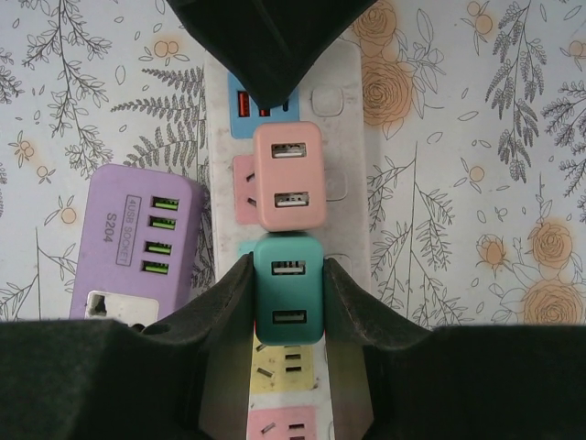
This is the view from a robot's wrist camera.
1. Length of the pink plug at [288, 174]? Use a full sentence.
In real life, the pink plug at [288, 174] is about 3.9 cm long.
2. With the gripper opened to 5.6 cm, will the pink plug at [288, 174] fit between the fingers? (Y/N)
Y
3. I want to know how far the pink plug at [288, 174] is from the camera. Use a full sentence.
Seen from the camera, the pink plug at [288, 174] lies at a depth of 13.1 cm.
